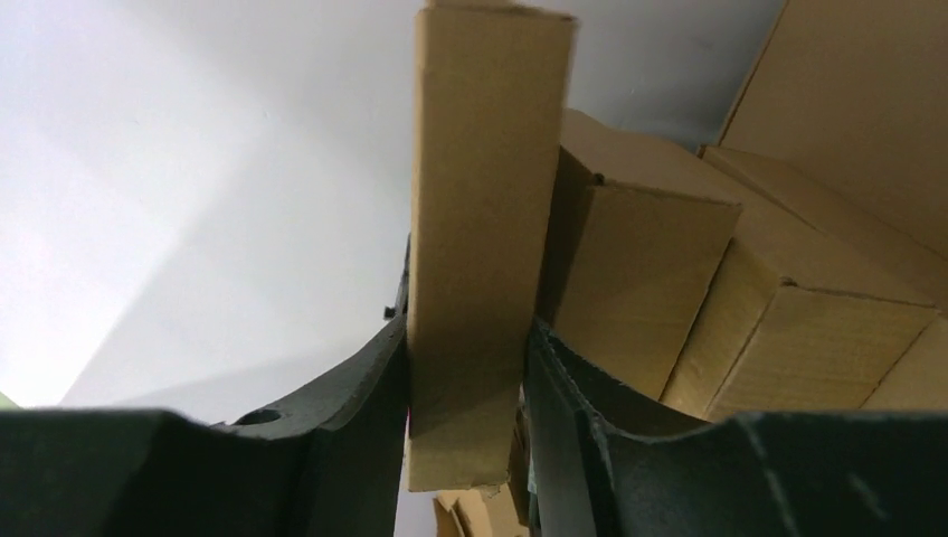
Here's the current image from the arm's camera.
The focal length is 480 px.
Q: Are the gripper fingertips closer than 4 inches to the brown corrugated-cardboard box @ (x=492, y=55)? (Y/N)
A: Y
